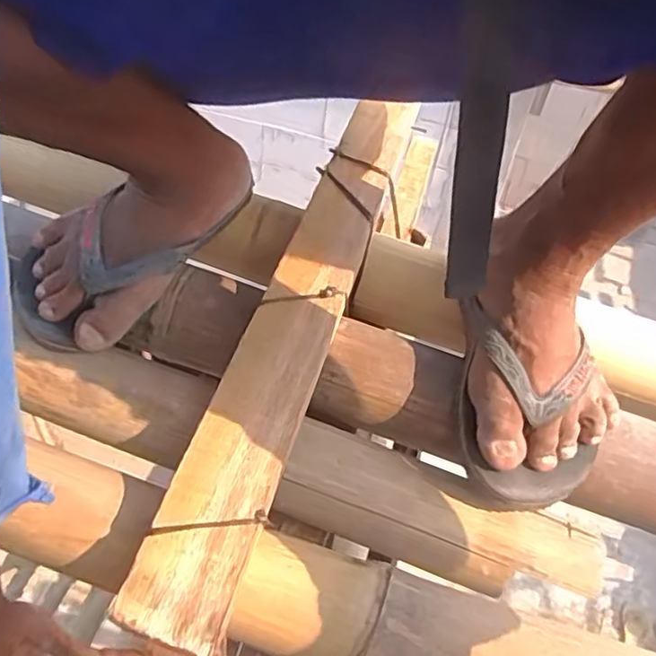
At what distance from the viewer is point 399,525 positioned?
41.0 cm

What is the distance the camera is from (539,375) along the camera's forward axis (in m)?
0.41

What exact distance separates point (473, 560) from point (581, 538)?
7.9 cm

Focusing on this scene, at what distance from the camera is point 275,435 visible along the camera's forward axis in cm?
38.3

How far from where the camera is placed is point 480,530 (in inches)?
16.20

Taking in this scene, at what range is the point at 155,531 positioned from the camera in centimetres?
33.8

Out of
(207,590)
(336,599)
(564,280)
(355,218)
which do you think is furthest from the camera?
(355,218)

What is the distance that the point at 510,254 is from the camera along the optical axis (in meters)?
0.44

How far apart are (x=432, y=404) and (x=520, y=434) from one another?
0.08 m

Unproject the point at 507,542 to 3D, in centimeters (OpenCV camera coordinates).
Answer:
(11.8, 14.1, 40.9)

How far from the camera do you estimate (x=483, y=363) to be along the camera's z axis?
16.78 inches

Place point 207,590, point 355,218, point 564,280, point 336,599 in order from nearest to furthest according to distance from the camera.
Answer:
point 207,590 → point 336,599 → point 564,280 → point 355,218

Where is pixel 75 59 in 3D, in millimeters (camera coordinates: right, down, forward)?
(-120, -127, 293)

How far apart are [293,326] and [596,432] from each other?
0.22m

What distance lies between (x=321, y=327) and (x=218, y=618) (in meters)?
0.20

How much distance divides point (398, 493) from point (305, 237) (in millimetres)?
206

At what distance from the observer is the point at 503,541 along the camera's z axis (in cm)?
40.9

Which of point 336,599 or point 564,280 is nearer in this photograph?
point 336,599

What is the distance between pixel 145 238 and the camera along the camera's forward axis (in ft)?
1.52

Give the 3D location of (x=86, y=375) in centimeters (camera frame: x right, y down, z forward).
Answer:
(-17.1, 3.4, 43.9)

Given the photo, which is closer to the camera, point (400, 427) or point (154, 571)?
point (154, 571)

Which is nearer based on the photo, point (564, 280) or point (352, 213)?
point (564, 280)

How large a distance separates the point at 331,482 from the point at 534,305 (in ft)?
0.60
